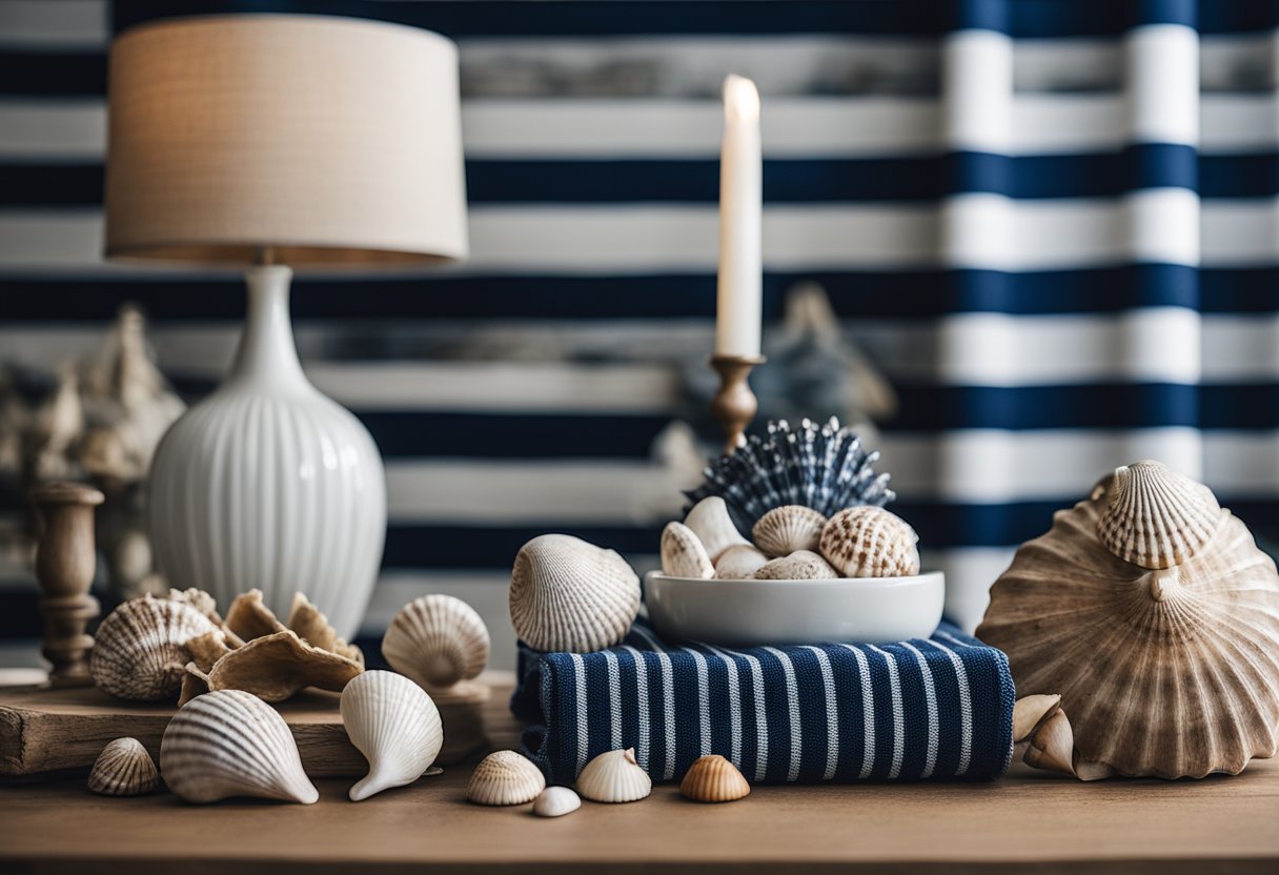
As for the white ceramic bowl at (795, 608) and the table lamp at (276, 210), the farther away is the table lamp.
